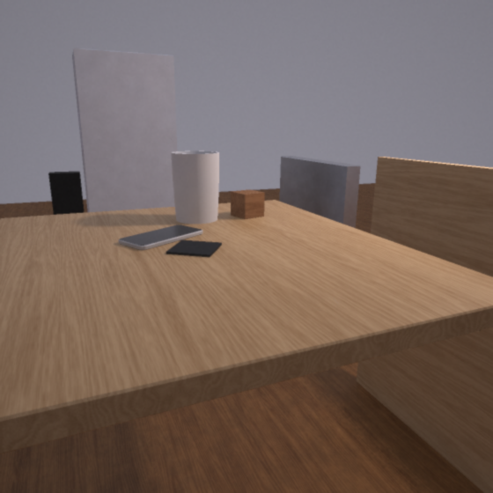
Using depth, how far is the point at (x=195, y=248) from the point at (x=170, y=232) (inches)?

around 4.1 inches

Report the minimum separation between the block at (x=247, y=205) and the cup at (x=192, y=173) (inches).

around 1.5 inches

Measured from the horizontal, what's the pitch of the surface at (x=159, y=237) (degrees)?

around 2 degrees

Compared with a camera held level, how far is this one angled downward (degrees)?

around 16 degrees

